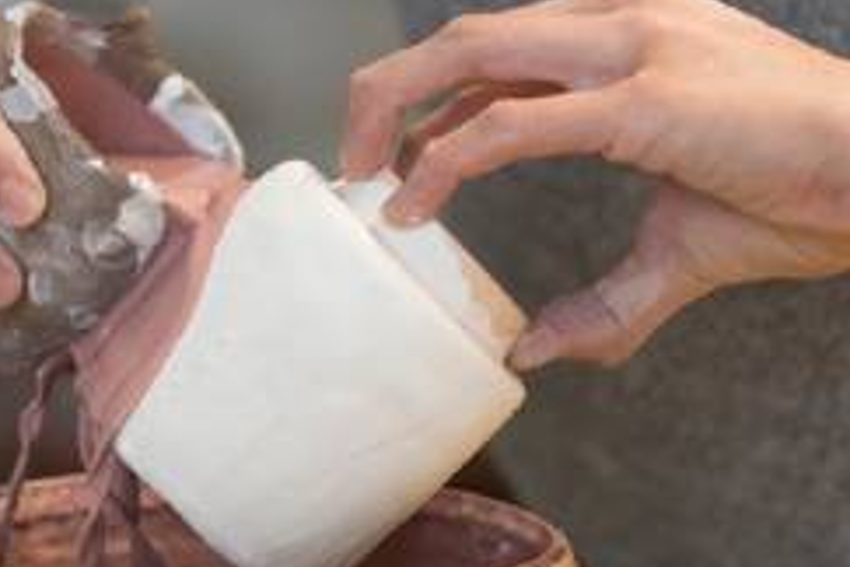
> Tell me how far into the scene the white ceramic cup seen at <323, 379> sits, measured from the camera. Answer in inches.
Roughly 38.5 in from the viewpoint.
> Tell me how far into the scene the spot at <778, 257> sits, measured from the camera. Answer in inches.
Roughly 40.6 in from the viewpoint.
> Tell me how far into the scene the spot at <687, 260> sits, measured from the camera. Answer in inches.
Roughly 41.0 in from the viewpoint.
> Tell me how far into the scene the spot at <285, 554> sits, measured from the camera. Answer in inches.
Roughly 40.3 in from the viewpoint.
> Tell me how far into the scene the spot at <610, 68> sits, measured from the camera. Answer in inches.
Roughly 39.3 in from the viewpoint.
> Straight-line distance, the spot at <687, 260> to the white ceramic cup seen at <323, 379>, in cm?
roughly 12.3 cm
